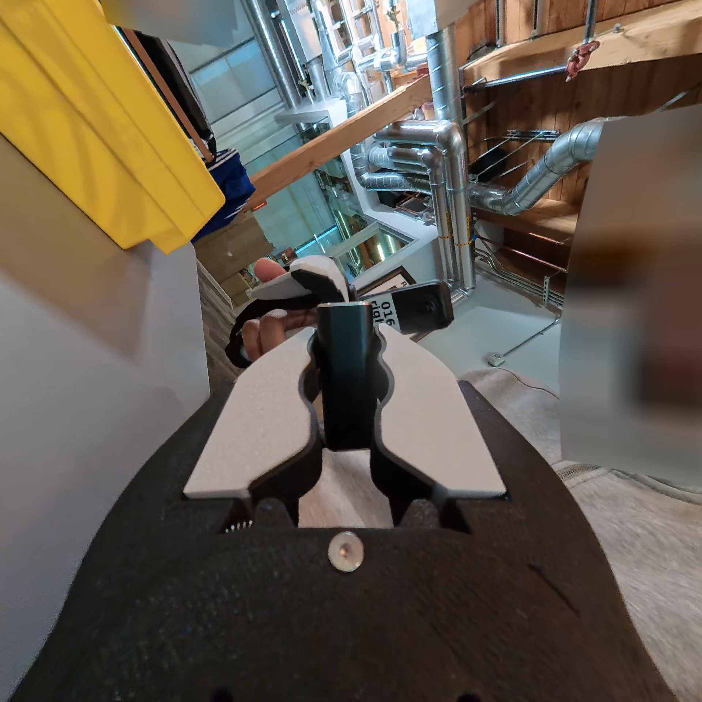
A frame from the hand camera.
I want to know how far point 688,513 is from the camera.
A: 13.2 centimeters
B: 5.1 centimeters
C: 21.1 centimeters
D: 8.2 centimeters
C
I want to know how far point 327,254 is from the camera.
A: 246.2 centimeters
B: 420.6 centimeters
B
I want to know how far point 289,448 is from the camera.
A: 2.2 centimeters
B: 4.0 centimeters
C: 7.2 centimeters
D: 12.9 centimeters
C
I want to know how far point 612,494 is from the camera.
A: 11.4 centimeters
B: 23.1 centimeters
B
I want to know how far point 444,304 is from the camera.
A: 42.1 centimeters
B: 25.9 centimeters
B
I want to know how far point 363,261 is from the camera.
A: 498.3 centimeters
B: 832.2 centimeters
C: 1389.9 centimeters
A
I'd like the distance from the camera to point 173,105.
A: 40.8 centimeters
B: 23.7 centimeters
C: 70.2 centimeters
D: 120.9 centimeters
D
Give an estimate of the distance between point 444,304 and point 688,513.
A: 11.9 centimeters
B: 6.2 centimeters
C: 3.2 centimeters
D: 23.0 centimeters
D
